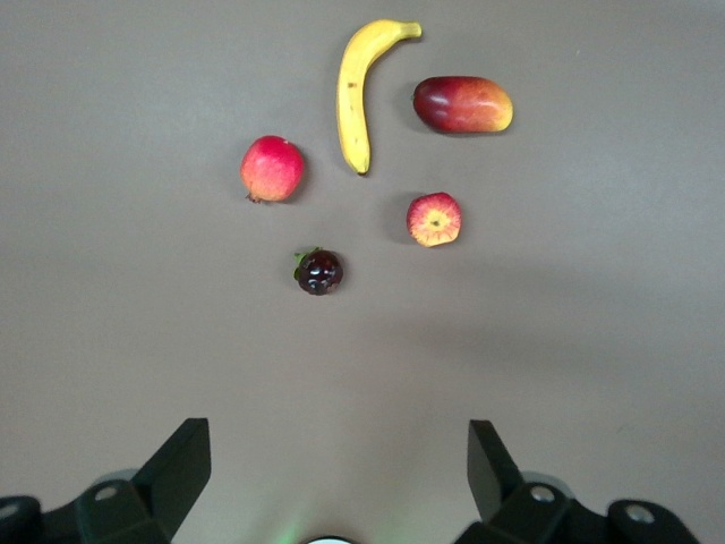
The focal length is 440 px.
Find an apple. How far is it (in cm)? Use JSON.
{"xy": [433, 219], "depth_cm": 53.6}
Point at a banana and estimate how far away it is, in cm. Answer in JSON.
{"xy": [357, 95], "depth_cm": 53.4}
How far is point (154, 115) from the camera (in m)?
0.58
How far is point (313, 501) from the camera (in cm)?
68.6
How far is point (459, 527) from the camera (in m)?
0.69
